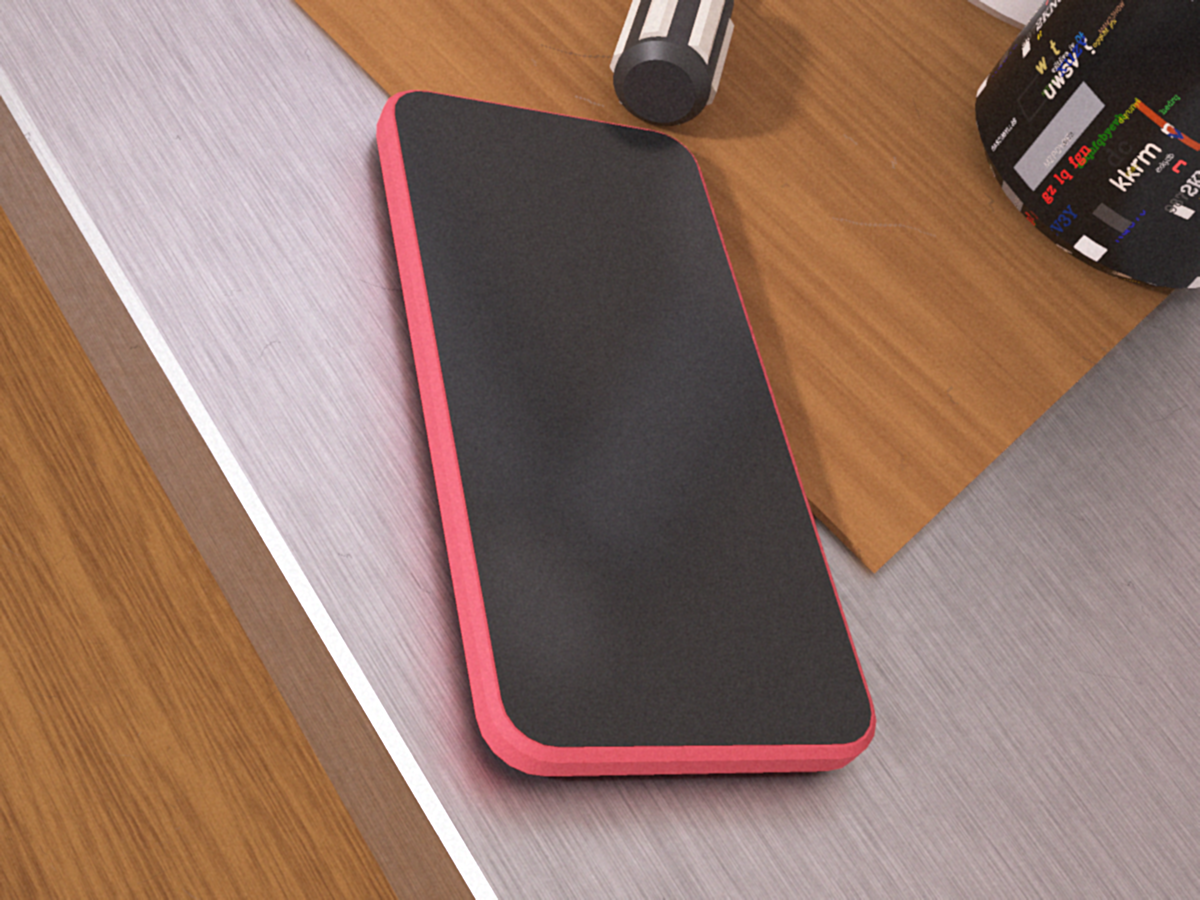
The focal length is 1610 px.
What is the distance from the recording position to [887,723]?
30.5cm

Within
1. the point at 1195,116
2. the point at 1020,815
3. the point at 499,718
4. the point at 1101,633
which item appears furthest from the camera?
the point at 1195,116

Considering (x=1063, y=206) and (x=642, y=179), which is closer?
(x=642, y=179)

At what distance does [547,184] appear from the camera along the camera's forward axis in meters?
0.343

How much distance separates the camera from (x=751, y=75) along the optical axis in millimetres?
413

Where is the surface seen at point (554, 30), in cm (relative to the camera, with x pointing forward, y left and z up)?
(39.1, 1.1, 10.2)

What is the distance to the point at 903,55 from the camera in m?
0.449

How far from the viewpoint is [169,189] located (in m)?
0.313

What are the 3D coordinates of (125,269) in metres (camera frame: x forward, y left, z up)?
(0.297, 0.088, 0.033)

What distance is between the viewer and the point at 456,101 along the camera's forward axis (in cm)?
34.7

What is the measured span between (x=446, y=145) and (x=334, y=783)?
135 millimetres

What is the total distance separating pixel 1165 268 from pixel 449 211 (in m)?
0.197

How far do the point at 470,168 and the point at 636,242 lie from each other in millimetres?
38

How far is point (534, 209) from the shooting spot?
1.103ft

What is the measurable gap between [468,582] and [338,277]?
0.251 feet

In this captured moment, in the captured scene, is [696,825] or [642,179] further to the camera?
[642,179]

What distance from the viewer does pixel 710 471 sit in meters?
0.311
